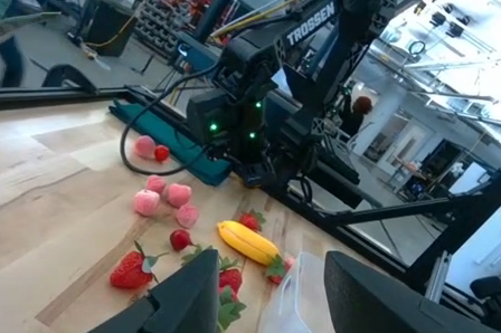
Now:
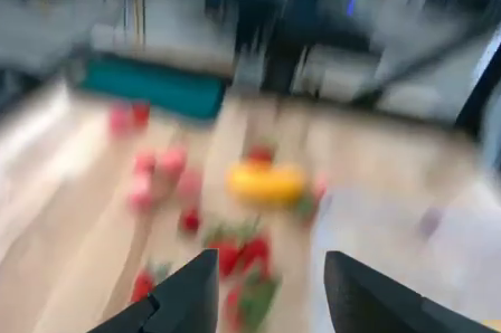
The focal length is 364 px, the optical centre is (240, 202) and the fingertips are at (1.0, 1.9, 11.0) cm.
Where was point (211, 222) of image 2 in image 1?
[198, 247]
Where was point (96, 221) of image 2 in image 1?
[104, 205]
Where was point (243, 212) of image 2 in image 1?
[223, 253]
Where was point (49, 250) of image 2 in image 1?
[58, 207]
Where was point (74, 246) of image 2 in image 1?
[80, 213]
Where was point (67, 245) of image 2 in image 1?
[74, 210]
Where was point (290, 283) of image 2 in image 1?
[245, 320]
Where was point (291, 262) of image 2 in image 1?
[252, 303]
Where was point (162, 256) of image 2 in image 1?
[150, 252]
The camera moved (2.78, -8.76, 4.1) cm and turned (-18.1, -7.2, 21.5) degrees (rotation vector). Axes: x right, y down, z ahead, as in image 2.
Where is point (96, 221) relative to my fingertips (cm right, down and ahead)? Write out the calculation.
Match in image 1: (104, 205)
Lens distortion: small
Without the rotation = (104, 205) rotated by (18.1, 7.2, -21.5) degrees = (139, 133)
Parallax in y = 133 − 221 = -88 px
Pixels from centre = 133 − 202 = -69 px
Depth = (focal length × move down − pixels from centre × move ahead) ÷ parallax = (364 × (-8.76) − (-69) × 4.1) ÷ (-88) = (-3188.64 − (-282.9)) ÷ (-88) = -2905.74 ÷ (-88) = 33.0 cm
Right of the camera = (x − centre x) × depth ÷ focal length = (96 − 240) × 33.0 ÷ 364 = -13.1 cm
Down from the camera = (y − centre y) × depth ÷ focal length = (221 − 202) × 33.0 ÷ 364 = 1.7 cm
From the fingertips = (right, down, depth) − fingertips = (-13.1, 1.7, 33.0) − (1.0, 1.9, 11.0) = (-14.1, -0.2, 22.0) cm
Between the fingers? no
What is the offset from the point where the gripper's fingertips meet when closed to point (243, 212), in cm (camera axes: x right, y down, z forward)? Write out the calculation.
Match in image 1: (223, 253)
Lens distortion: small
Without the rotation = (223, 253) rotated by (18.1, 7.2, -21.5) degrees = (267, 134)
Parallax in y = 134 − 212 = -78 px
Pixels from centre = 134 − 202 = -68 px
Depth = (focal length × move down − pixels from centre × move ahead) ÷ parallax = (364 × (-8.76) − (-68) × 4.1) ÷ (-78) = (-3188.64 − (-278.8)) ÷ (-78) = -2909.84 ÷ (-78) = 37.3 cm
Right of the camera = (x − centre x) × depth ÷ focal length = (243 − 240) × 37.3 ÷ 364 = 0.3 cm
Down from the camera = (y − centre y) × depth ÷ focal length = (212 − 202) × 37.3 ÷ 364 = 1.0 cm
From the fingertips = (right, down, depth) − fingertips = (0.3, 1.0, 37.3) − (1.0, 1.9, 11.0) = (-0.7, -0.9, 26.3) cm
Between the fingers? no
